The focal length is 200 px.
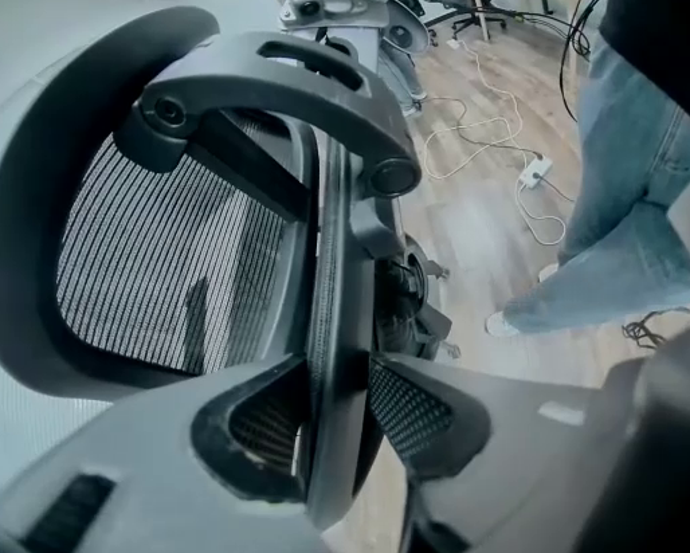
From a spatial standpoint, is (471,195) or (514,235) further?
(471,195)

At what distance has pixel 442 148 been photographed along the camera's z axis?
1.13 m

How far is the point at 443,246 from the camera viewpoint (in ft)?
3.33

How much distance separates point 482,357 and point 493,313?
20.3 centimetres

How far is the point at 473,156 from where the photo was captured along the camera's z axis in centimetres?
100.3

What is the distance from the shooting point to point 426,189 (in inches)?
44.91

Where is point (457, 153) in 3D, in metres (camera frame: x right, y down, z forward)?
(0.721, -0.755, 1.064)

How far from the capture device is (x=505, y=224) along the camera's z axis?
85.3 centimetres

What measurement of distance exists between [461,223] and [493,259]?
0.26 metres

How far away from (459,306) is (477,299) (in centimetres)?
8.7

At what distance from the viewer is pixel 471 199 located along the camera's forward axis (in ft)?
3.19

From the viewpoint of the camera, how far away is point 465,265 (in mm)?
935

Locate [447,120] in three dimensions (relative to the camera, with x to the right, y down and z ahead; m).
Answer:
(0.767, -1.106, 1.143)

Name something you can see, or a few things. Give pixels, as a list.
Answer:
- mesh backrest (165, 267)

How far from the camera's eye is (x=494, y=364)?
76.3 centimetres

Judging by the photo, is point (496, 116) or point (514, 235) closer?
point (514, 235)

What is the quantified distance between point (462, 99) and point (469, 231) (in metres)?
1.12
